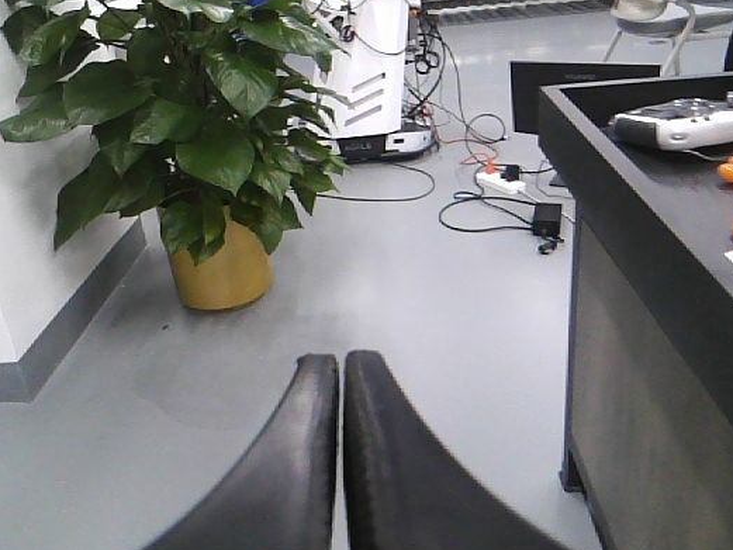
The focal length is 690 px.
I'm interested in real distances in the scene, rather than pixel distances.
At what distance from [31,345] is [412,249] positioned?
1191 mm

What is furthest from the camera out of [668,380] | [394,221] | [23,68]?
[394,221]

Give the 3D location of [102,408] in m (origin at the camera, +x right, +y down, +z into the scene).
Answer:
(-0.640, 0.323, 1.691)

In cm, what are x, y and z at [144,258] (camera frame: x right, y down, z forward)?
(-79.6, -6.0, 246.8)

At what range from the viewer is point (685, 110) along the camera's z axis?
1031 mm

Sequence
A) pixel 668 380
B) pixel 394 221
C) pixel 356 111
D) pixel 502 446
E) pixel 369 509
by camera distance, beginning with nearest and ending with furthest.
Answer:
pixel 369 509
pixel 668 380
pixel 502 446
pixel 394 221
pixel 356 111

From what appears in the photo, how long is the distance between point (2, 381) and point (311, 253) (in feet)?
3.37

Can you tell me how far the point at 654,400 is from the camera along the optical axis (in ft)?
3.01

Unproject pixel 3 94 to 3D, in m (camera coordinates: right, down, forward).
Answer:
(-0.910, -0.452, 1.695)

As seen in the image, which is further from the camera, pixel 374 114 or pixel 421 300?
pixel 374 114

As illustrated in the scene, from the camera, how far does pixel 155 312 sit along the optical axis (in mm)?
2102

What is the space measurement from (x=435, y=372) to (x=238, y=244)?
2.204 feet

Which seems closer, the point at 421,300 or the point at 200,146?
the point at 200,146

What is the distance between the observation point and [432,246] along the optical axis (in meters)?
2.35

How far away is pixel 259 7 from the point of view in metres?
1.65

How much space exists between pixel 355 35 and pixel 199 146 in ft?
4.95

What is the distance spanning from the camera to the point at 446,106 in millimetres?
3829

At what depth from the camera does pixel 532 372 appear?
1699mm

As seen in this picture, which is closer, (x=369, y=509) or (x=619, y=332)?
(x=369, y=509)

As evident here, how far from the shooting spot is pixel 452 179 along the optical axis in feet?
9.55

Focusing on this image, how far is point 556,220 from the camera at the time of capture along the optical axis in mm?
2334

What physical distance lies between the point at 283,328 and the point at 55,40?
935mm

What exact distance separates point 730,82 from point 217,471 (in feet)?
3.87
